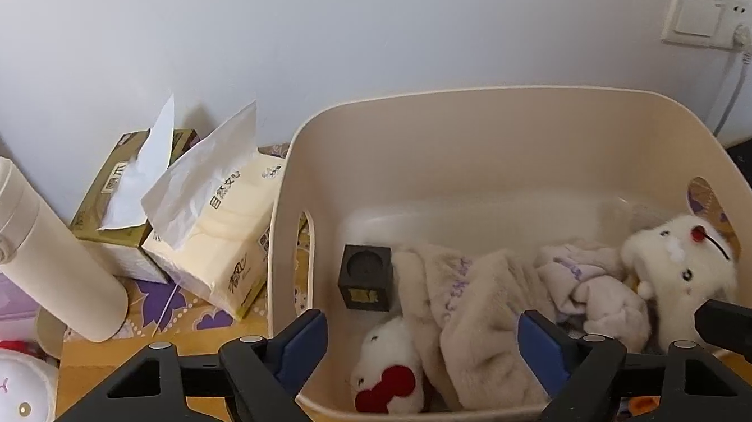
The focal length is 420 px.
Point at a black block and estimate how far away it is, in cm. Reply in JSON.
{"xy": [367, 276], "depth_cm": 28.0}
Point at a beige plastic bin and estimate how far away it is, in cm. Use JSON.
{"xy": [482, 170], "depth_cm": 34.0}
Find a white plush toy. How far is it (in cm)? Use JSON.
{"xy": [682, 261], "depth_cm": 21.7}
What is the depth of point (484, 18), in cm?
35.8
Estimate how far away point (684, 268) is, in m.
0.21
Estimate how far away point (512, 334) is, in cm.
21.4
